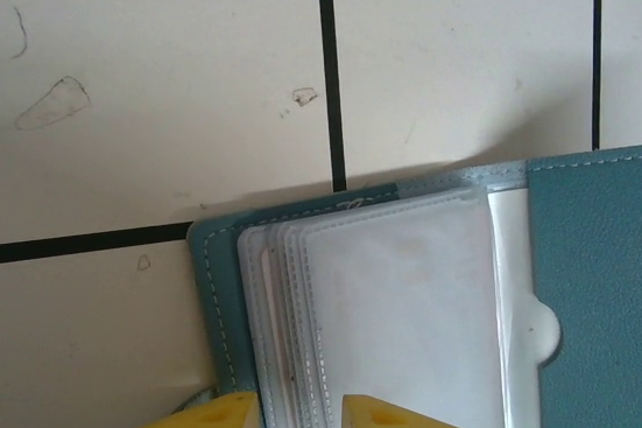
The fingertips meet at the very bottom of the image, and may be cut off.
offset from gripper axis to the teal soft card holder at pixel (597, 203) = Right 8.0 centimeters, up 2.8 centimeters
forward distance from fingertips along the gripper's axis to the teal soft card holder at pixel (597, 203) = 4.7 centimeters
